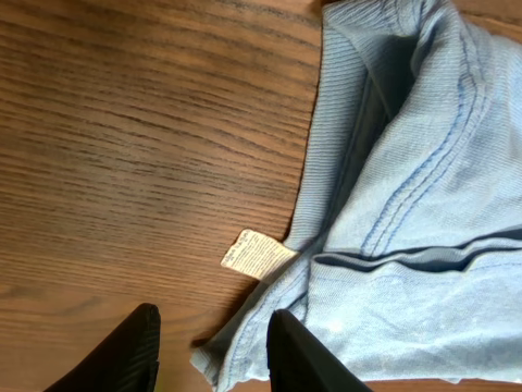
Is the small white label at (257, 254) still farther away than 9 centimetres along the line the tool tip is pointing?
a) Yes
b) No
b
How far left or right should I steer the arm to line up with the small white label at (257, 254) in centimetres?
2.0 centimetres to the right.
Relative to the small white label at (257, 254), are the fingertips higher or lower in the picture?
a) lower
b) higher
a
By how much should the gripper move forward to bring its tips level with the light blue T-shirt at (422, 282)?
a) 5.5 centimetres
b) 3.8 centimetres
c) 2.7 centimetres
a
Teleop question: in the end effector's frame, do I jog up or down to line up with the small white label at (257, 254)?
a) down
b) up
a
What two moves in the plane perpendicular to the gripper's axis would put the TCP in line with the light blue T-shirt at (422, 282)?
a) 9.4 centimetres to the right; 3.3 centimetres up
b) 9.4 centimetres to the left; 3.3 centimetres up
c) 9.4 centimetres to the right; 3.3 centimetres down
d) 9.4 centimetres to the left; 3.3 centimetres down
c
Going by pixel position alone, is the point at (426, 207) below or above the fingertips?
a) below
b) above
b
